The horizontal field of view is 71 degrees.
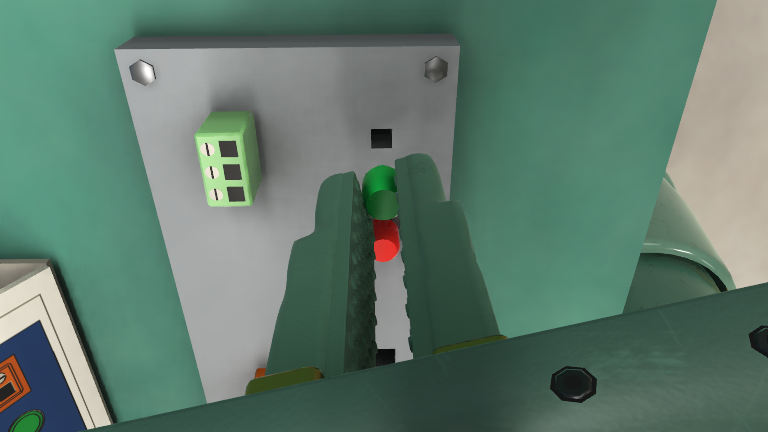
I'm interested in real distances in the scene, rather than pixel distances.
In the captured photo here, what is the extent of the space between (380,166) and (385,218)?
16 mm

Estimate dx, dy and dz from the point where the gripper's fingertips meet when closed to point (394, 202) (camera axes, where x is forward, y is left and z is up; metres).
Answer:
(-0.007, -0.003, -0.003)

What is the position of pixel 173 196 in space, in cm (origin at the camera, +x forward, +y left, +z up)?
(18.7, 7.4, 0.7)

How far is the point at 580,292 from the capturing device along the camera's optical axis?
235mm

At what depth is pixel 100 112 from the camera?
187 millimetres

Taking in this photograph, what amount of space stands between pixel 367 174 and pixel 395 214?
0.01m

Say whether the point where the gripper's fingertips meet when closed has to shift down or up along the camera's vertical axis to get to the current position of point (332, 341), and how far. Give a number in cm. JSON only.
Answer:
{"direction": "down", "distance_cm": 2.8}

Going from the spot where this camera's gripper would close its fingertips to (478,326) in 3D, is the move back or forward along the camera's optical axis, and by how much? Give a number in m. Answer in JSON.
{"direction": "back", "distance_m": 0.067}

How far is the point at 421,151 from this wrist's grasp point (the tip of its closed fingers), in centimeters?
3.4

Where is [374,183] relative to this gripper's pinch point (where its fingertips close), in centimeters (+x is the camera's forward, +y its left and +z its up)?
(-0.8, 0.2, 0.3)

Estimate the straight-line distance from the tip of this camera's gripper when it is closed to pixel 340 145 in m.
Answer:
0.03

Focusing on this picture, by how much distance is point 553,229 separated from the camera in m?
0.22

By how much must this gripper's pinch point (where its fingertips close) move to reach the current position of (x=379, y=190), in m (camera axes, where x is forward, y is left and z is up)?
(-0.009, 0.001, 0.001)

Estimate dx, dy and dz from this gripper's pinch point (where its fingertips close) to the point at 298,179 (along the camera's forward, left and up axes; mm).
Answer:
(32, 29, 6)

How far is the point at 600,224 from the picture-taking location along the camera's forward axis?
21.7cm

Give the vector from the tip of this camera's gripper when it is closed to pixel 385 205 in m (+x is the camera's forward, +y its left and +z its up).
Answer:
(-0.007, -0.001, -0.003)

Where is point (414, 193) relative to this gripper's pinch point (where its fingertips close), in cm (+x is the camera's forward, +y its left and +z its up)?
(-2.6, -0.7, -0.1)

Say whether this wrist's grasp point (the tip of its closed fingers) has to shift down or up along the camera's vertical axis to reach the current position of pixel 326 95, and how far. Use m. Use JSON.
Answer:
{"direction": "up", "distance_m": 0.032}

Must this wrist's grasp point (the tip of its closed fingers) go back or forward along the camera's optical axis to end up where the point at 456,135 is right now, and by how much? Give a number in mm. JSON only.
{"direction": "forward", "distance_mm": 42}
